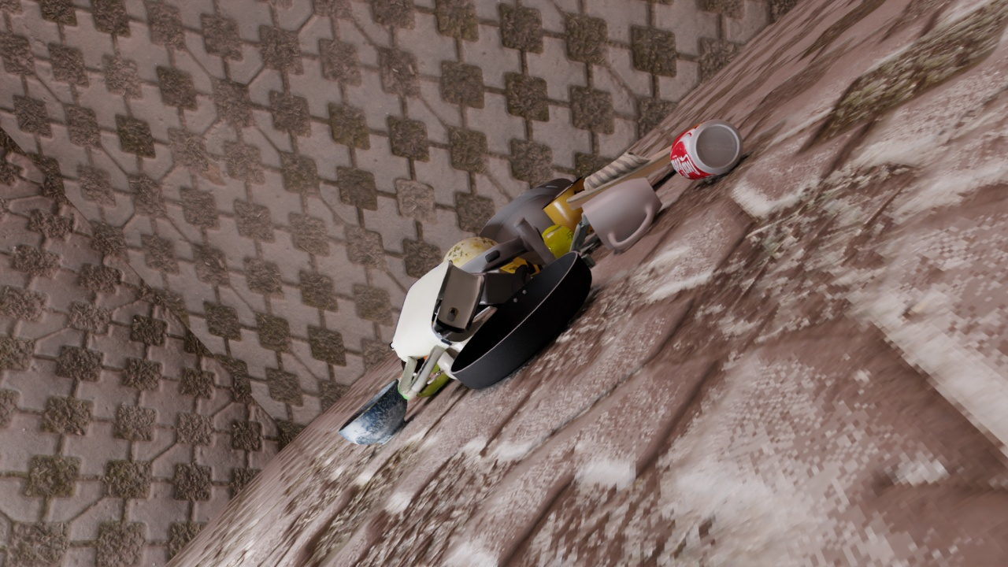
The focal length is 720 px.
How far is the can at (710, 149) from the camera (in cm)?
87.5
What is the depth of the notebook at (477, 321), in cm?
137.2
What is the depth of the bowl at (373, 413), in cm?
106.5
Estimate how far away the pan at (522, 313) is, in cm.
92.1
